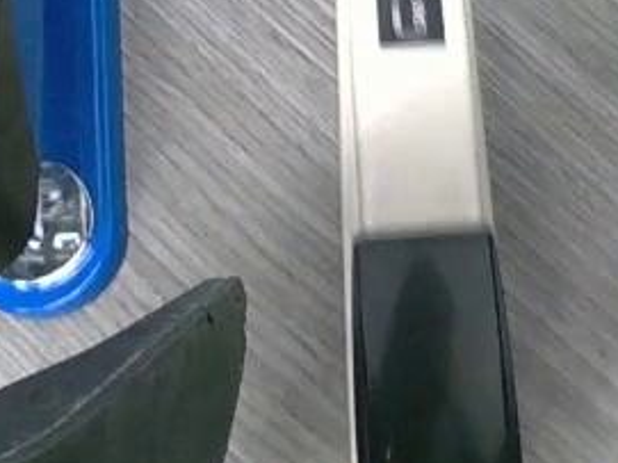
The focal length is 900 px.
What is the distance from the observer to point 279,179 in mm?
215

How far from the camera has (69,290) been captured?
0.692 feet

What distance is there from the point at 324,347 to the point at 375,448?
62 mm

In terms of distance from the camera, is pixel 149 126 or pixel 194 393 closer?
pixel 194 393

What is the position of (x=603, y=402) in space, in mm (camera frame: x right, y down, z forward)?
(67, 39, 198)

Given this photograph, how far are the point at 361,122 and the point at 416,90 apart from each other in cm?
1.2

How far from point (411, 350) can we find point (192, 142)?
0.298 feet

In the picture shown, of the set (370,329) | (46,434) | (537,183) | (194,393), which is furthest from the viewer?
(537,183)

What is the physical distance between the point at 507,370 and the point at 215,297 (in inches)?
1.95

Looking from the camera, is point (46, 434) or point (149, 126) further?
point (149, 126)

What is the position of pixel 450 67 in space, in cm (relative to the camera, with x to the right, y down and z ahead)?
(2.7, -3.2, 16.9)

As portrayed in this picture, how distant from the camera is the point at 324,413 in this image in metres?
0.207

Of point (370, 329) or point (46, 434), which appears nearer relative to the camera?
point (46, 434)

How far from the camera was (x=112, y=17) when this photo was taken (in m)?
0.222

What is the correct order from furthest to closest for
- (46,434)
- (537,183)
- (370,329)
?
(537,183), (370,329), (46,434)

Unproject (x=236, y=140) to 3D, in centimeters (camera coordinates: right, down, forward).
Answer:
(-1.7, -2.2, 21.8)

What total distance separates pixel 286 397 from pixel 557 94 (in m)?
0.096

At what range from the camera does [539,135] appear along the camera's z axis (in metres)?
0.208

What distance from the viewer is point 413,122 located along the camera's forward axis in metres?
0.167

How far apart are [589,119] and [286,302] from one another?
0.275ft

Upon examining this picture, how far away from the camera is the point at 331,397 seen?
0.207m

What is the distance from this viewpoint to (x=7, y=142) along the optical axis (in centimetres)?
16.9

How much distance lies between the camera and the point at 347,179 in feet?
0.552
